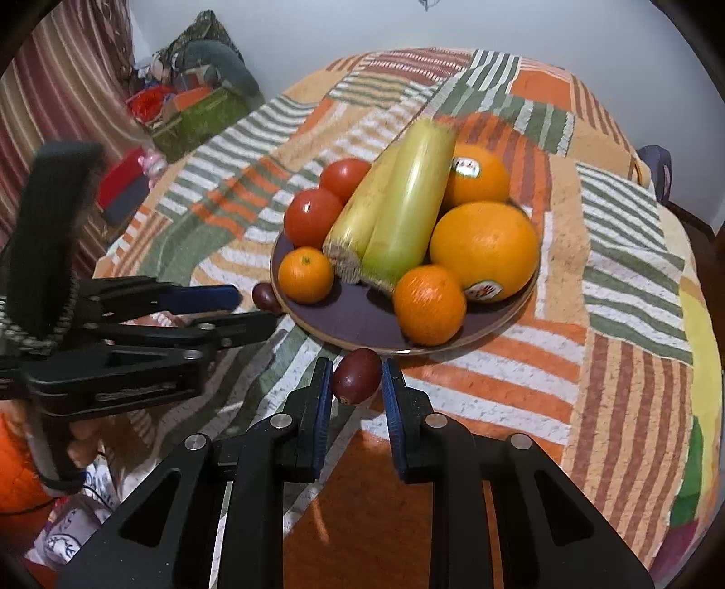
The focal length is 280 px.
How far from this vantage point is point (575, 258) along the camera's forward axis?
15.8cm

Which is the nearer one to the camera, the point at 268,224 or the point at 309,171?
the point at 268,224

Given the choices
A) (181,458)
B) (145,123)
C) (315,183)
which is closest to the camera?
(181,458)

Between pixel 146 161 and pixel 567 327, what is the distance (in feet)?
3.65

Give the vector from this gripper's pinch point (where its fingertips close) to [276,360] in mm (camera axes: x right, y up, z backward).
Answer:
(-49, 0, -37)

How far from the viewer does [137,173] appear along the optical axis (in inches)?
28.05

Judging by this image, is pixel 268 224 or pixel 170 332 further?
pixel 268 224

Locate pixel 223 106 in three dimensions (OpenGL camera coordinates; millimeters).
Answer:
(-717, 1066, -1141)

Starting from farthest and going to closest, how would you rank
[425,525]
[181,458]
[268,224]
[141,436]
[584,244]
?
[268,224] → [584,244] → [141,436] → [425,525] → [181,458]

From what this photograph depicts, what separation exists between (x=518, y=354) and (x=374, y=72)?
20.12 inches

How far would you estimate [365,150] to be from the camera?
0.29m

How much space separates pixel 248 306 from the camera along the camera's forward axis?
0.19 m

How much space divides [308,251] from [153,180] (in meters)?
0.95

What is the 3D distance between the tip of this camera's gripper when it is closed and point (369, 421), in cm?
2.7

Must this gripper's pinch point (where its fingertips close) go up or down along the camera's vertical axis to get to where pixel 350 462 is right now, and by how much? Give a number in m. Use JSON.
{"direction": "down", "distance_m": 0.042}

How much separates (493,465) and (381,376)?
0.07 metres

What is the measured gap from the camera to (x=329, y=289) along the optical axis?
17.2 cm

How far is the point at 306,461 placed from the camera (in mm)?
66

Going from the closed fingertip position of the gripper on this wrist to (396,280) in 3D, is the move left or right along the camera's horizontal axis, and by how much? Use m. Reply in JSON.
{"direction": "right", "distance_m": 0.021}

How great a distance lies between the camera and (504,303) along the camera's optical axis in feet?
0.45

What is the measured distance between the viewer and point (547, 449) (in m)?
0.11

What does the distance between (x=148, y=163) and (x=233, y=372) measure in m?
0.95

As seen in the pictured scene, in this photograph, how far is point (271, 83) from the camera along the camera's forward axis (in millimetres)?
1164

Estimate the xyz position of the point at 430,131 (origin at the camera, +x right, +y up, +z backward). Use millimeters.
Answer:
(46, 101, -142)

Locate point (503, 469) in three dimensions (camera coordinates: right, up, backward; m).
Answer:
(0.042, -0.048, -0.060)

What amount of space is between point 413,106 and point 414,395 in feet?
1.22

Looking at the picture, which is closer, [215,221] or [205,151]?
[215,221]
